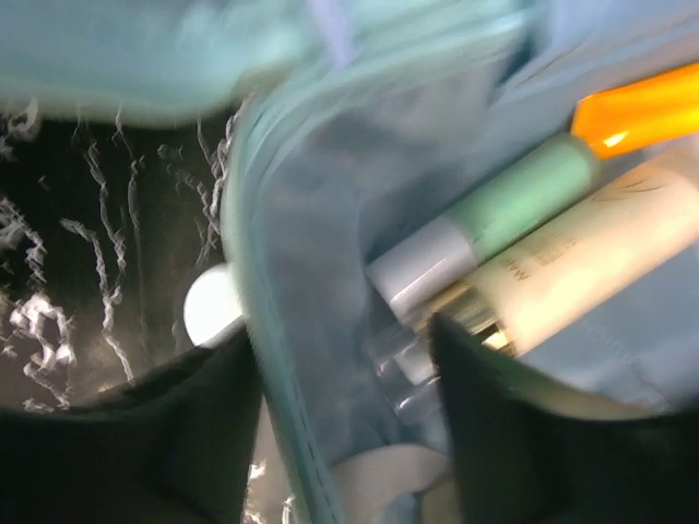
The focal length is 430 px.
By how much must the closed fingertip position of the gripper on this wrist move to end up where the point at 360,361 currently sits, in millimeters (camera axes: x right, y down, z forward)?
(5, 20, 27)

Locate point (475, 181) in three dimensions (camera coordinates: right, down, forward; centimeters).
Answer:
(5.5, -3.9, 19.5)

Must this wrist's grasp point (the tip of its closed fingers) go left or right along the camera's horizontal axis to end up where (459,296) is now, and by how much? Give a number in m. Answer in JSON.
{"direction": "right", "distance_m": 0.046}

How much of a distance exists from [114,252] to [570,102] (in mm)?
240

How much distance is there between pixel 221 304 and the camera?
0.599 ft

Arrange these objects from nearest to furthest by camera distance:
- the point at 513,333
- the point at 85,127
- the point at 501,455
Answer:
1. the point at 501,455
2. the point at 513,333
3. the point at 85,127

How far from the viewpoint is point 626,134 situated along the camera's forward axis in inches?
7.00

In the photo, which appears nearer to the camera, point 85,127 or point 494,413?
point 494,413

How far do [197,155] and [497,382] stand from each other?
7.88 inches

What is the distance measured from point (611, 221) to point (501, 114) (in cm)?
6.3

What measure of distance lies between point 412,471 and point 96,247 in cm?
20.3

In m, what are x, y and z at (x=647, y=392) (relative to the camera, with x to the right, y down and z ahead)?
(0.131, 0.056, 0.188)

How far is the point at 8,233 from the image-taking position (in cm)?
24.0

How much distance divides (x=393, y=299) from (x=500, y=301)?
1.73 inches

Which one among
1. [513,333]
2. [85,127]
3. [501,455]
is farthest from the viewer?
[85,127]

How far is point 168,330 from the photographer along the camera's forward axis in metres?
0.237

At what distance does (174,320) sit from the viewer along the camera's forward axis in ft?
0.776

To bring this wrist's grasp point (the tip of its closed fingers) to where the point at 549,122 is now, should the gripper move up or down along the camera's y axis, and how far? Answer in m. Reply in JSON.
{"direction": "up", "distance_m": 0.082}

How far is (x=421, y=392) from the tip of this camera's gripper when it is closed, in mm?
56

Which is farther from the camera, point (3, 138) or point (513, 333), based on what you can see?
point (3, 138)

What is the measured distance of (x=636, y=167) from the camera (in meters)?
0.181

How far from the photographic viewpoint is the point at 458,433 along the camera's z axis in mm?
132

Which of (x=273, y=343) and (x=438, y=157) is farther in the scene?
(x=438, y=157)

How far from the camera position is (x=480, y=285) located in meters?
0.179

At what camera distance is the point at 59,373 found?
242mm

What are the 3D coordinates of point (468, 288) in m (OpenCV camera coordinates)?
(0.048, 0.009, 0.180)

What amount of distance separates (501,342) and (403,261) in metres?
0.052
